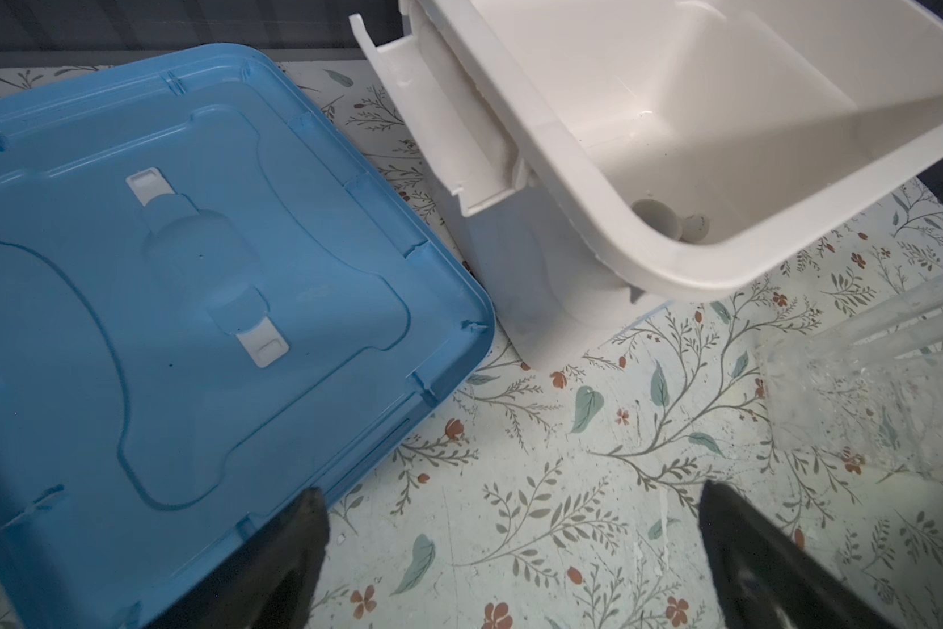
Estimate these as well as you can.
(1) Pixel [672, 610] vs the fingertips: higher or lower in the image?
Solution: lower
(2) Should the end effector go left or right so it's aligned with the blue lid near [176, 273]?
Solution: left
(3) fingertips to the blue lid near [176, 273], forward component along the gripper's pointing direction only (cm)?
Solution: 15.7
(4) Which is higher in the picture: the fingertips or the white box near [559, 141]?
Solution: the white box near [559, 141]
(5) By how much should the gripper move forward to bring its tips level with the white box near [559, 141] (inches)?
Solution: 2.4
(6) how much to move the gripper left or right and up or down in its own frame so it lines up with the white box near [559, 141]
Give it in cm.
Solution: right by 1.5 and up by 7.3
